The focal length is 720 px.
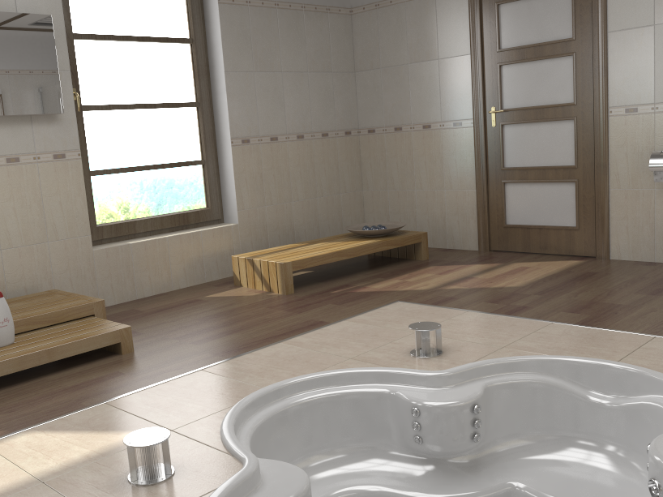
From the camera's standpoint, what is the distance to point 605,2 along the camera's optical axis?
16.2 ft

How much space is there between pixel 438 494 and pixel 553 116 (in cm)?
338

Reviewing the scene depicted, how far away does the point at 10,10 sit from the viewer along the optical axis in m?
4.26

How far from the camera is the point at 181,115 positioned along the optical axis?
5.42 metres

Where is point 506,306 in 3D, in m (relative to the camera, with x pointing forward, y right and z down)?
(4.10, 0.99, 0.33)

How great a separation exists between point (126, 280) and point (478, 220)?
2818 millimetres

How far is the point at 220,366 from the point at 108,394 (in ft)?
1.76

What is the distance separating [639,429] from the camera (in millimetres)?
2881

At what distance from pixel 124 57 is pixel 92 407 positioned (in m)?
2.95

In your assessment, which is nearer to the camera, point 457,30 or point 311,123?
point 457,30

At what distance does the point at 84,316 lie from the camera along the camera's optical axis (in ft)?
12.9

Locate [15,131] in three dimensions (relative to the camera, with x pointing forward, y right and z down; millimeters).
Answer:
(4323, -1934, -715)

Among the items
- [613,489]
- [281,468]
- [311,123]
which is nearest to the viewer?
[281,468]

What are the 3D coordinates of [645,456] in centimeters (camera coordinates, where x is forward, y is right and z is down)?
(286, 122, 81)

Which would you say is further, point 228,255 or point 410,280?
point 228,255

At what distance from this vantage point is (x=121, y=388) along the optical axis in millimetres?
3148

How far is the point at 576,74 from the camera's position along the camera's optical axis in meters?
5.19

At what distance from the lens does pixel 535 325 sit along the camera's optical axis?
3698 mm

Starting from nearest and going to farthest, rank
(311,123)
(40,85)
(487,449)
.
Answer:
(487,449) < (40,85) < (311,123)

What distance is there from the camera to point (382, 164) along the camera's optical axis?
6.50 m

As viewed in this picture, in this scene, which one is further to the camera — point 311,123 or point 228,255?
point 311,123

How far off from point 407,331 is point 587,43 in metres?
2.68

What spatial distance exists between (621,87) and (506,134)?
0.93 meters
